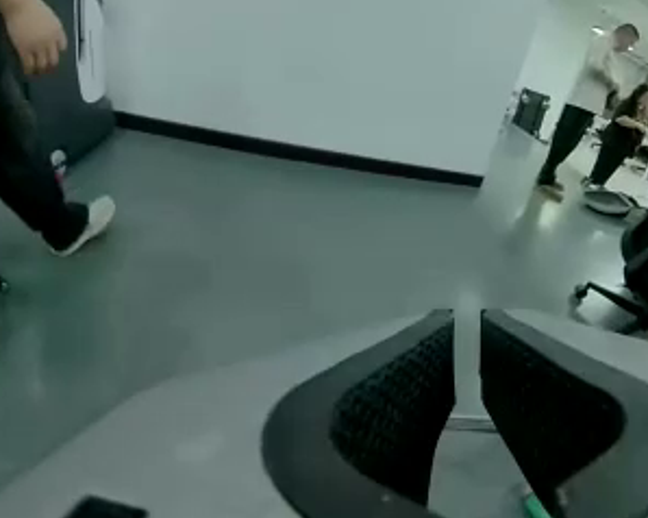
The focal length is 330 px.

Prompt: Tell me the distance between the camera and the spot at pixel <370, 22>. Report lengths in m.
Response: 1.44

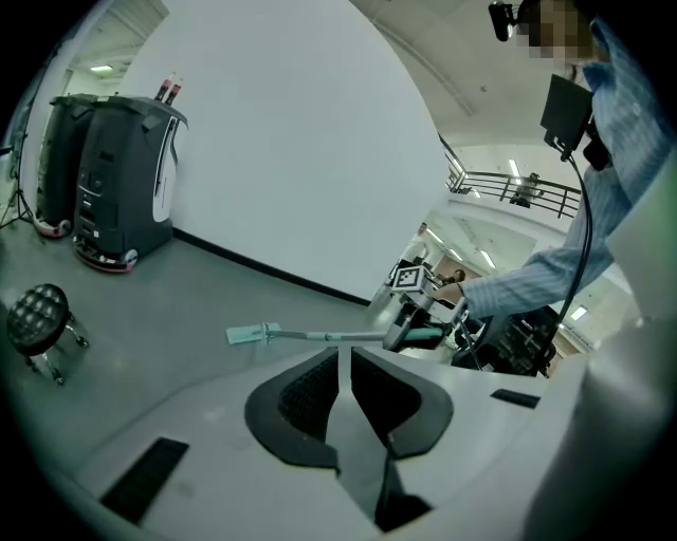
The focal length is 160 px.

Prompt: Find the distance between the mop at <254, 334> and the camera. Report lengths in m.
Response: 0.90

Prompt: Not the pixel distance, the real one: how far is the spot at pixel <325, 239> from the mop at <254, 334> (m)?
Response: 1.03

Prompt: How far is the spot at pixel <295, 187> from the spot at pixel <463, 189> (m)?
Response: 4.42

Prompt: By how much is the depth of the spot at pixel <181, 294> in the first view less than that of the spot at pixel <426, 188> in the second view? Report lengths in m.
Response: 0.40

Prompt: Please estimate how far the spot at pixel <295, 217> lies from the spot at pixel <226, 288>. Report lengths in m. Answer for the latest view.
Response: 0.83

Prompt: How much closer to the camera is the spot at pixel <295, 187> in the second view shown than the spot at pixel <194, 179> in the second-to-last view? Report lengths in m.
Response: 0.43

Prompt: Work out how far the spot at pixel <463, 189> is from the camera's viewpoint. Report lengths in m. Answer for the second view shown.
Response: 3.35

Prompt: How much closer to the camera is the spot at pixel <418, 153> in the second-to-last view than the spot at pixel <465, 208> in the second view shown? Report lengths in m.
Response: 1.04

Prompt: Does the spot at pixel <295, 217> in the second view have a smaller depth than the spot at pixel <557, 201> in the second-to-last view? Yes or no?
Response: yes

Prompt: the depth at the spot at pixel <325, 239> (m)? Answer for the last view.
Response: 1.54

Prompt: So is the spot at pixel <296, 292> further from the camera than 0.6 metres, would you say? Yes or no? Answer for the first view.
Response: yes

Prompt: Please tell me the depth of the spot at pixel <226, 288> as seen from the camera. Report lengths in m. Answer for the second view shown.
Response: 1.07

